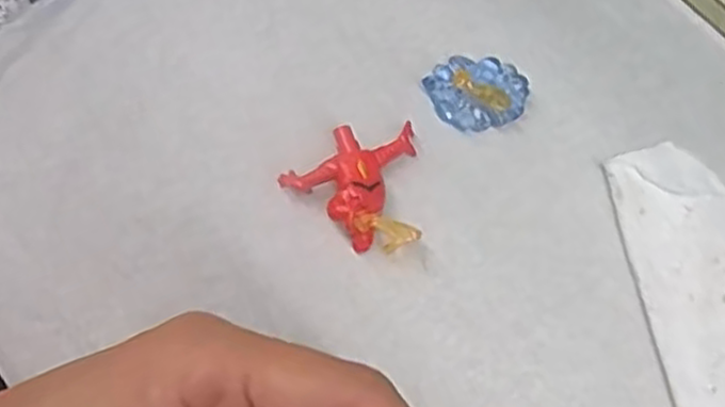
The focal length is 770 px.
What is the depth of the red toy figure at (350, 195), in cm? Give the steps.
Endpoints: (278, 178), (421, 236)
Actual size ~ 5.3 cm
Size in the image = sqrt((421 - 278)**2 + (236 - 178)**2) = 154 px
Distance = focal length * actual size / size in the image = 770 * 5.3 / 154 = 26.5 cm
